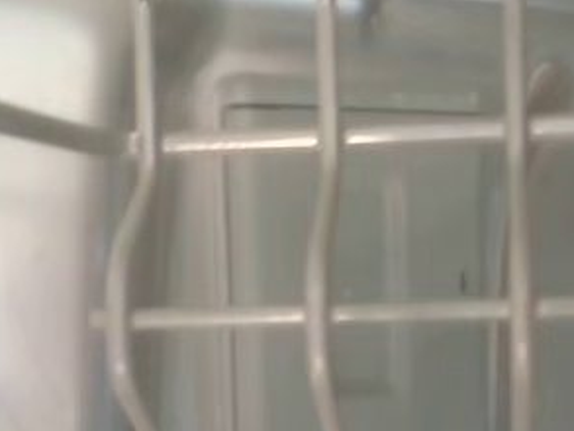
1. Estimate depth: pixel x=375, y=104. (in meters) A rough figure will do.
0.34 m
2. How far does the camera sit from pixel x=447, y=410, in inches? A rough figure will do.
13 in
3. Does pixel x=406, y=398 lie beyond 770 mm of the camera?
No
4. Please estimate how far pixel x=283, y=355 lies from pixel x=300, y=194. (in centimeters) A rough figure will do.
4 cm
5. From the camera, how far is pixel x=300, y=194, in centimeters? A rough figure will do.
33 cm
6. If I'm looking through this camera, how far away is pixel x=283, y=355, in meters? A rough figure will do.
0.33 m
